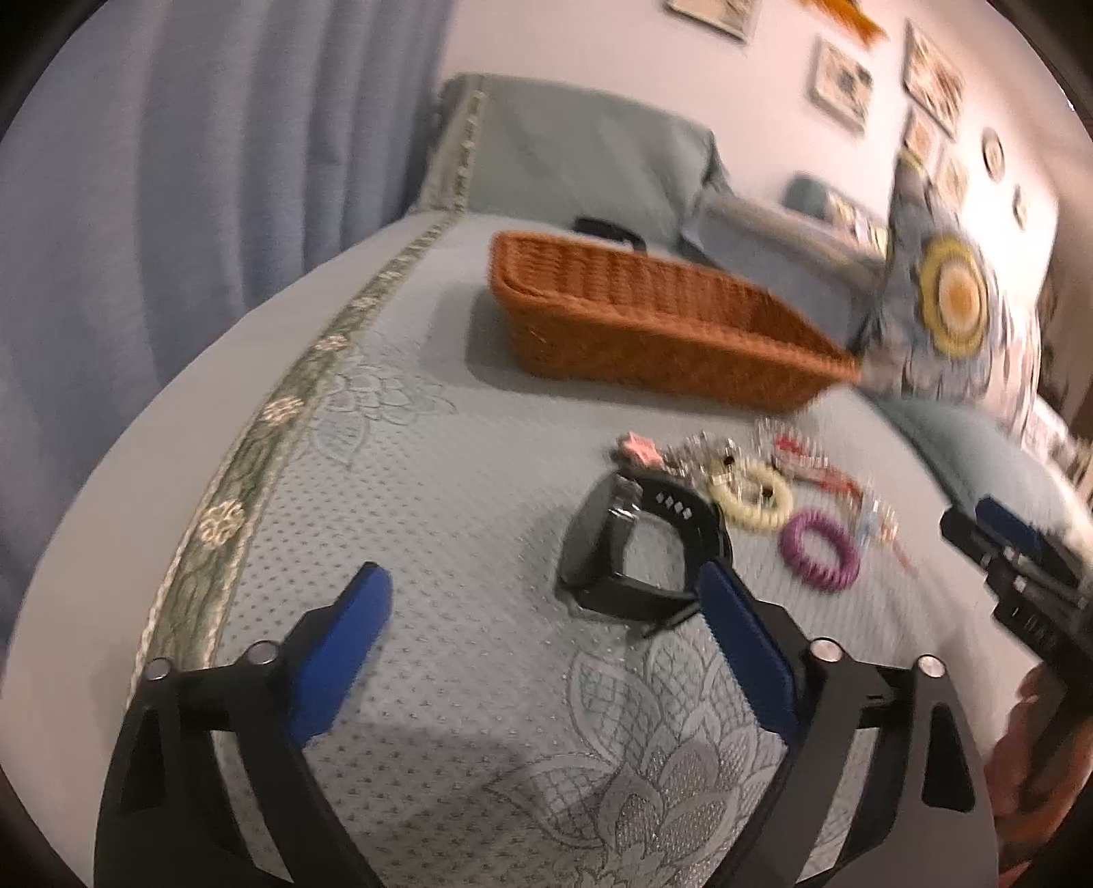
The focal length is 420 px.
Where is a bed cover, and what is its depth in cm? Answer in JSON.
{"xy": [510, 738], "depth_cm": 10.6}
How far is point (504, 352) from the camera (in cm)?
24.7
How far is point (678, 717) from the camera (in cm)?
11.2
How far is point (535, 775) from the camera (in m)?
0.098
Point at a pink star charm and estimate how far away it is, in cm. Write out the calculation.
Location: (635, 448)
Endpoints: (618, 442), (663, 460)
Apparent span = √((663 − 618)² + (460 − 442)²) = 48 px
True span ≈ 2.2 cm
Distance = focal length × true span / apparent span = 420 × 2.2 / 48 = 19.3 cm
